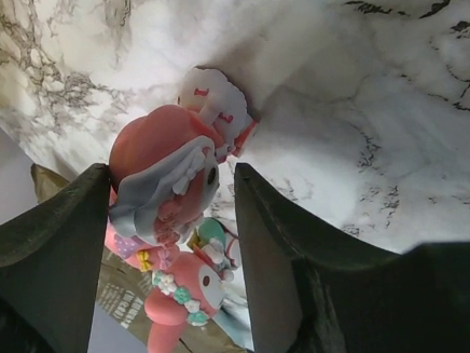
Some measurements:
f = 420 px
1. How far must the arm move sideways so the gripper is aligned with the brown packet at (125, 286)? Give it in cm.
Probably 6.6 cm to the left.
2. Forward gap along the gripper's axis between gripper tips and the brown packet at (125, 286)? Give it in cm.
8.3 cm from the fingertips.
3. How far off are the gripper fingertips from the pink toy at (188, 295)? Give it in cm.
About 11.0 cm from the pink toy at (188, 295).
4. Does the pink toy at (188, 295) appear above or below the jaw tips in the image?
The pink toy at (188, 295) appears below the jaw tips in the image.
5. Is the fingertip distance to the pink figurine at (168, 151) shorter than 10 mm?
nope
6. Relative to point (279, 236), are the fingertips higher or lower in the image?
In the image, the fingertips appear higher than point (279, 236).
